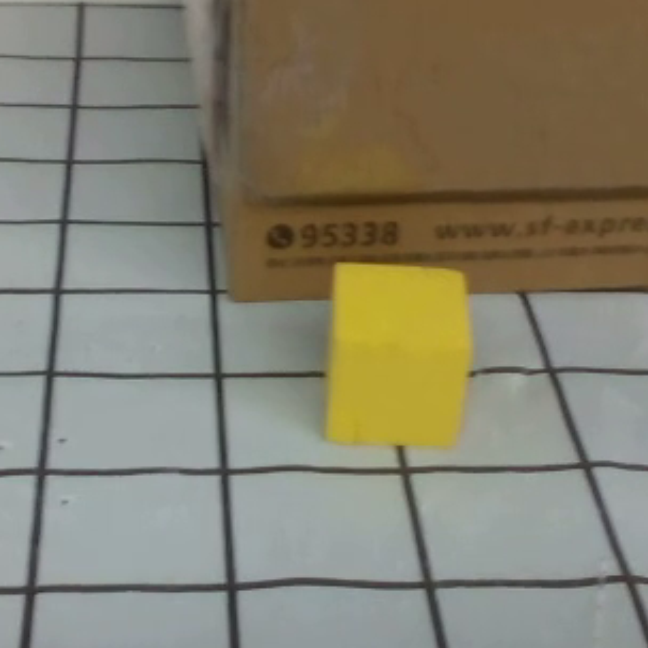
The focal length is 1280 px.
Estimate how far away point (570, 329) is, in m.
0.394
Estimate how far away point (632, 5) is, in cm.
33.5
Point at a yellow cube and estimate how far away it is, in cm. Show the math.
Location: (397, 350)
Edges: (395, 446), (404, 265)
Size in pixels = √((404 − 395)² + (446 − 265)²) = 181 px
Real size ≈ 5.0 cm
Distance from the camera = focal length × real size ÷ size in pixels = 1280 × 5.0 ÷ 181 = 35.4 cm
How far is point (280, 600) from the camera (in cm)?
31.4
